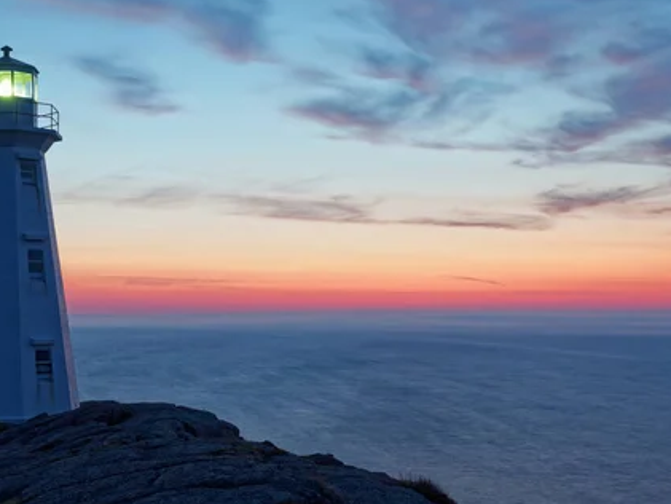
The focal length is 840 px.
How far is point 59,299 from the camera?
3070 centimetres

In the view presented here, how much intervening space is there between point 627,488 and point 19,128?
47.3 m

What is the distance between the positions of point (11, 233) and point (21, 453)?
11.8 meters

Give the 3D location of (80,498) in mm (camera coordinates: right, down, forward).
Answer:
(-4534, 4380, 14613)

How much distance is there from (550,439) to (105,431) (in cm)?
6343

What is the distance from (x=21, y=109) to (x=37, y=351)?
913 cm

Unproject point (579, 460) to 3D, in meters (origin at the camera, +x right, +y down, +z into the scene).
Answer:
(19.59, 16.77, 68.76)

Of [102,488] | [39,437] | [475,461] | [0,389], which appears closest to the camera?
[102,488]

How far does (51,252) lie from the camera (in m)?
30.5

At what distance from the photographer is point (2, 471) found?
18.2 metres

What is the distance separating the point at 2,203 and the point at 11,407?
733 cm

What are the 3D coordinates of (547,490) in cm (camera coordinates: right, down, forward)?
(1437, 1622, 5791)

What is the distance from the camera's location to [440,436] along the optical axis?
261 ft

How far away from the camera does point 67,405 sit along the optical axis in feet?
98.4

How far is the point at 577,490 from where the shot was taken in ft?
191

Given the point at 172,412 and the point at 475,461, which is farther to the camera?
the point at 475,461

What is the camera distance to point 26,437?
23946 millimetres

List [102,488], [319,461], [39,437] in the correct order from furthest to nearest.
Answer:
1. [39,437]
2. [319,461]
3. [102,488]

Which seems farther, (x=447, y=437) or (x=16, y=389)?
(x=447, y=437)

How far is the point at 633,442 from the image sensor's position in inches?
3038

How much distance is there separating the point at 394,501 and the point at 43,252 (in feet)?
65.3

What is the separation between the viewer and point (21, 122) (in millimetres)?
30492

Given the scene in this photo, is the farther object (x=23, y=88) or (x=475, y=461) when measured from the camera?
(x=475, y=461)
